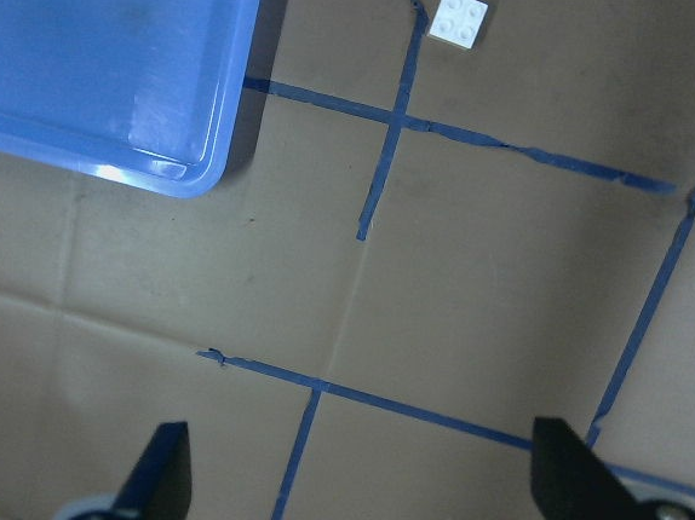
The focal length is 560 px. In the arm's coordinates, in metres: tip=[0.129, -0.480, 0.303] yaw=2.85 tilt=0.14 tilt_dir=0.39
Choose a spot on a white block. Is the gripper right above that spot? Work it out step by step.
White block: pixel (460, 15)
Going straight down, the gripper lands at: (371, 233)
Gap right in the picture ≈ 0.063 m
Gap up in the picture ≈ 0.164 m
Picture right, in the arm's axes = (cos(yaw), sin(yaw)) = (cos(2.85), sin(2.85)) = (-0.958, 0.287)
Picture up, in the arm's axes = (-sin(yaw), cos(yaw)) = (-0.287, -0.958)
Move = gap right × picture right + gap up × picture up = 0.063 × (-0.958, 0.287) + 0.164 × (-0.287, -0.958) = (-0.107, -0.139) m
Target = tip + move = (0.129, -0.480) + (-0.107, -0.139) = (0.022, -0.619) m
Length of the move = √((-0.107)² + (-0.139)²) = 0.175 m
Lined up (within 0.02 m)? 0.175 ≥ 0.02, so no
